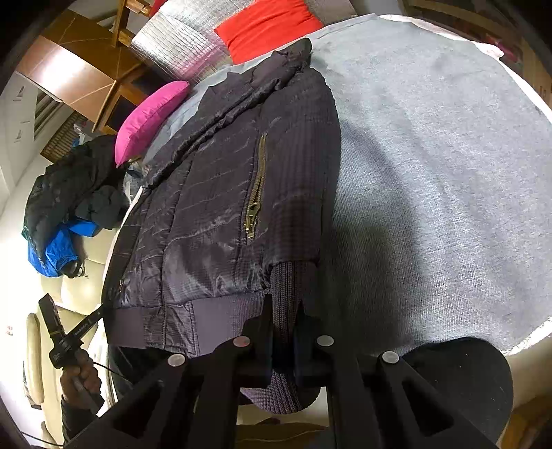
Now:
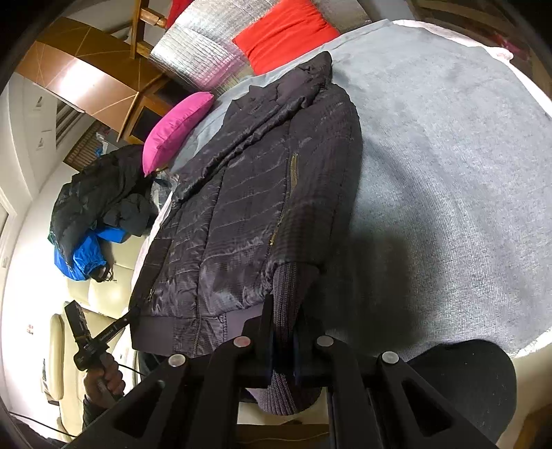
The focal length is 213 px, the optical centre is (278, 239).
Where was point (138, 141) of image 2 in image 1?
[113, 131]
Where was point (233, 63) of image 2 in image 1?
[213, 53]
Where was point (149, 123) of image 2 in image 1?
[124, 113]
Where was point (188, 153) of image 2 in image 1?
[161, 142]
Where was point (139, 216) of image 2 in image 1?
[111, 208]
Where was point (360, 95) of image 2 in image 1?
[338, 80]
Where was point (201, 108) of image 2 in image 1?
[176, 97]
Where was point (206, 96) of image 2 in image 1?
[182, 84]
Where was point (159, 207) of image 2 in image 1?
[131, 199]
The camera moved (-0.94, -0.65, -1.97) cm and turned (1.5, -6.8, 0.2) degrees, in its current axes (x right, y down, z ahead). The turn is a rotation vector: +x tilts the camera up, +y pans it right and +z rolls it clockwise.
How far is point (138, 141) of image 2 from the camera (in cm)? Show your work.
In image 1: (113, 131)
Lens distortion: too large to triangulate
Estimated depth ~ 98.8 cm
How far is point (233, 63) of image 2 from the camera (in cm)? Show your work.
In image 1: (213, 53)
Lens distortion: too large to triangulate
Estimated depth ~ 75.5 cm
